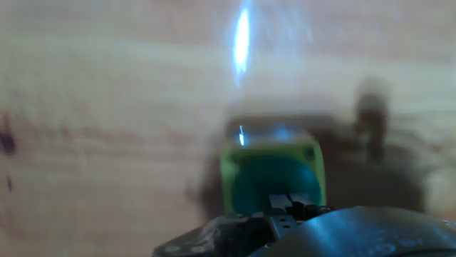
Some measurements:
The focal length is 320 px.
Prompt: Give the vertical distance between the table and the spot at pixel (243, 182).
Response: ~9.9 centimeters

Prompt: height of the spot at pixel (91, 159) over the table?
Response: ~0.0 centimeters

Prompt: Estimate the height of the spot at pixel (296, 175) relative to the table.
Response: ~10.3 centimeters

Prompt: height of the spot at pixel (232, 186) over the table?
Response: ~9.6 centimeters

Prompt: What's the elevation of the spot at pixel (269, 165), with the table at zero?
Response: ~10.0 centimeters

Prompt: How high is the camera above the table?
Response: ~28.8 centimeters

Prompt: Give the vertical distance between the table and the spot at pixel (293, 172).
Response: ~10.2 centimeters

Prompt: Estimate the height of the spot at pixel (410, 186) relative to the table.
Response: ~0.0 centimeters

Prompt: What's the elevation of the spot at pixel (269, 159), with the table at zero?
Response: ~9.9 centimeters

